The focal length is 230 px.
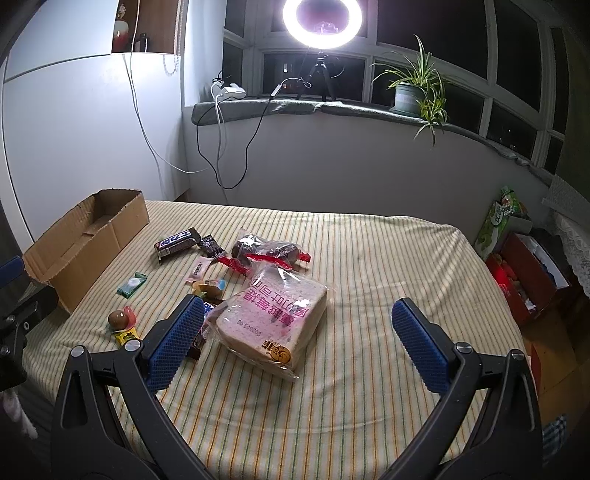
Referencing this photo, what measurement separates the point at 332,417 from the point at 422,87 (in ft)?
2.544

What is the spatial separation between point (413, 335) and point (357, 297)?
0.182m

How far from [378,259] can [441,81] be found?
2.036 ft

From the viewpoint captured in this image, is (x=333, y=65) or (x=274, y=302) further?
(x=333, y=65)

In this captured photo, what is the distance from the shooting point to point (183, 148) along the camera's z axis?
0.713 meters

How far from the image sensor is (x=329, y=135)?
2.066 feet

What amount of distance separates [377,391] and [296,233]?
10.25 inches

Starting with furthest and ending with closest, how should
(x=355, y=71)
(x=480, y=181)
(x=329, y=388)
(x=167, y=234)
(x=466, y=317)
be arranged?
(x=355, y=71) > (x=480, y=181) > (x=167, y=234) > (x=466, y=317) > (x=329, y=388)

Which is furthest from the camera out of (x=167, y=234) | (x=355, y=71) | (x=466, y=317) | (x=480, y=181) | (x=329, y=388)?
(x=355, y=71)

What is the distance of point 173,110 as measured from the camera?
23.47 inches

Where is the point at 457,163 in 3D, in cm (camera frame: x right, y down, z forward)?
(53.4, -23.4, 59.0)

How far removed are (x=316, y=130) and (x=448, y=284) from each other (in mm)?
550

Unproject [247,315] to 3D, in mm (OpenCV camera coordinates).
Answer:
(-45, 74, 192)

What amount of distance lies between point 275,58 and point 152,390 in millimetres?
1588

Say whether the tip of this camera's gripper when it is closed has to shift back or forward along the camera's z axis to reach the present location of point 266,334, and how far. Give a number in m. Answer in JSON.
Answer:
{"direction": "forward", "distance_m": 0.046}

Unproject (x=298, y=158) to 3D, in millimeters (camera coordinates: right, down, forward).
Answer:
(4, -235, 685)

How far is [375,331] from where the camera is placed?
0.703ft

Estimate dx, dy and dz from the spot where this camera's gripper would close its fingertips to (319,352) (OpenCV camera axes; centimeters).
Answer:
(2.1, 7.8, 6.5)

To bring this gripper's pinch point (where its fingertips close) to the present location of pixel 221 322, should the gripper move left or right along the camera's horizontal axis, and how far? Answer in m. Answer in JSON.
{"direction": "left", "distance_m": 0.070}

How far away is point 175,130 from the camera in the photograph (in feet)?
2.099

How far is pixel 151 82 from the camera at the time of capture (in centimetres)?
44.7

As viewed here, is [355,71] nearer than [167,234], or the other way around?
[167,234]

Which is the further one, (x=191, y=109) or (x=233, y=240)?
(x=191, y=109)

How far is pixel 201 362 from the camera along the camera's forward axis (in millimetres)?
177

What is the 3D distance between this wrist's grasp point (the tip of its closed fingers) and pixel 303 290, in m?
0.099

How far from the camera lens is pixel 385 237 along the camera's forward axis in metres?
0.359

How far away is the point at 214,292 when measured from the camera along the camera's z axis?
0.240 metres
